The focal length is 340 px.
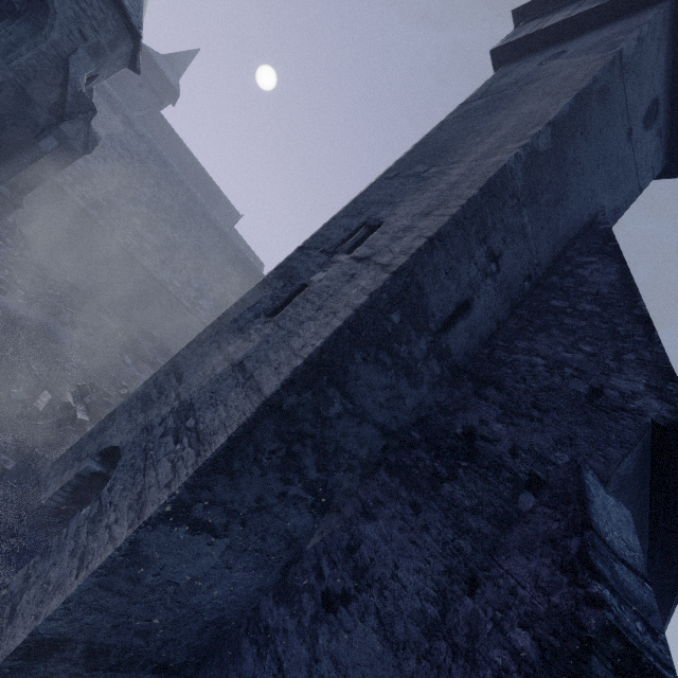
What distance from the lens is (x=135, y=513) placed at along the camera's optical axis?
3854 millimetres

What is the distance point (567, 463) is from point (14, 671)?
20.8ft

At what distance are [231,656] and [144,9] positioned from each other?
14.2 meters

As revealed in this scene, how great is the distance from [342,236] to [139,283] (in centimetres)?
1877

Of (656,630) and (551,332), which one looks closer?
(656,630)

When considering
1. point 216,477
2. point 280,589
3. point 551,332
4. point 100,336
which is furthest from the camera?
point 100,336

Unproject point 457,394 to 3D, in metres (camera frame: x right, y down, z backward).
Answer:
(1.96, 0.92, -5.63)

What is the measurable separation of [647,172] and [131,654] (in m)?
12.1

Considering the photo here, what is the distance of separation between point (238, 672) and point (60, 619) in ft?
7.74

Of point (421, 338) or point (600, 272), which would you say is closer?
point (421, 338)

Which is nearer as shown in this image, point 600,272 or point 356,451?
point 356,451

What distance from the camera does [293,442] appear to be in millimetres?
4422

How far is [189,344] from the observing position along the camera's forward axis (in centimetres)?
659

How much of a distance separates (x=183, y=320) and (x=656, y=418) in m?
23.3

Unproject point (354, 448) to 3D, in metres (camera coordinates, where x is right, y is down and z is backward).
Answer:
(0.23, 1.63, -5.05)

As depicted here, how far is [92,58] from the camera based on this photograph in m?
7.95

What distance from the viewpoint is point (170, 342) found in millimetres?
22438

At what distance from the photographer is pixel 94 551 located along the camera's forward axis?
376 cm

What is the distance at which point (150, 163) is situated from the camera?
2319 cm

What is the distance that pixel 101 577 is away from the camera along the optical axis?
3611 mm

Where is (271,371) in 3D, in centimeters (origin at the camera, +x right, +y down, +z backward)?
(-87, 42, -440)

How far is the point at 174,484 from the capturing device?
3.84 m

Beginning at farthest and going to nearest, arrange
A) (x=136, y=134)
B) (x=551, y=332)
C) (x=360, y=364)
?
1. (x=136, y=134)
2. (x=551, y=332)
3. (x=360, y=364)
